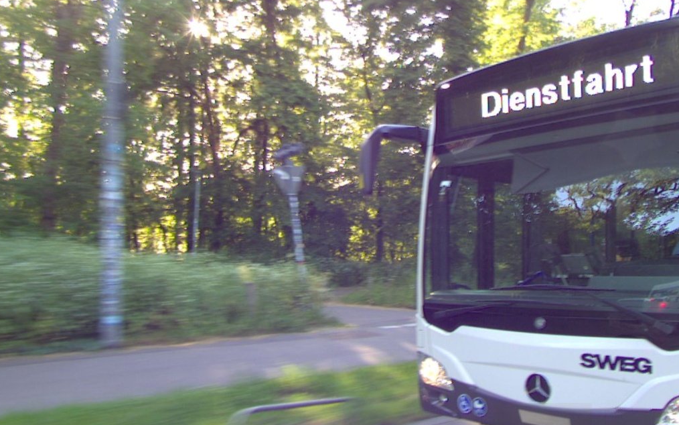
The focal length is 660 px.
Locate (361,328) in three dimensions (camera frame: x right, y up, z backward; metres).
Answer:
(0.41, -2.06, -12.11)

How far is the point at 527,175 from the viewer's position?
5110 mm

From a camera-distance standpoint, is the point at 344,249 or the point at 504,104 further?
the point at 344,249

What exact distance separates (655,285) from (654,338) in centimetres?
33

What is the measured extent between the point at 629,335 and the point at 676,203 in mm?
1660

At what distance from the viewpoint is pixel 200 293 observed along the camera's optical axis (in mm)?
11477

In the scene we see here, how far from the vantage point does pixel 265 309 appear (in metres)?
11.3

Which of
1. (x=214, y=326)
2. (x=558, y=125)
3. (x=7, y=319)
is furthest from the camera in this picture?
(x=214, y=326)

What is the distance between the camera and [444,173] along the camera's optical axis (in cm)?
567

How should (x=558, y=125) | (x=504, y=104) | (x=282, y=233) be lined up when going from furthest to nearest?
(x=282, y=233)
(x=504, y=104)
(x=558, y=125)

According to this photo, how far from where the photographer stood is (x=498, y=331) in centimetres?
487

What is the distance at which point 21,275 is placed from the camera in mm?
8550

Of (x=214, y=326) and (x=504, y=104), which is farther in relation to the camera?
(x=214, y=326)

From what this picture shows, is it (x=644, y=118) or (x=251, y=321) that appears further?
(x=251, y=321)

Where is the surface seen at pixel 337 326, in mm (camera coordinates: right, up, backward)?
(-27, -2047, -12244)

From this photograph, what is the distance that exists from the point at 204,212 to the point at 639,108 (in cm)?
2428

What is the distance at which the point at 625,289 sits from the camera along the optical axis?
4.31 m

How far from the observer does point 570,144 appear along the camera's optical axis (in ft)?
15.9

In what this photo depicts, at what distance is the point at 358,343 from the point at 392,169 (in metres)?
5.59

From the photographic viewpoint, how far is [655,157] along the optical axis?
442cm

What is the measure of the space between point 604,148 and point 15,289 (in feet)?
24.3

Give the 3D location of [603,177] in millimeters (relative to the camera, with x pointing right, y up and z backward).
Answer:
(1827, 229, -4647)

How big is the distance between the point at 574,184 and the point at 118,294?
6.67 meters
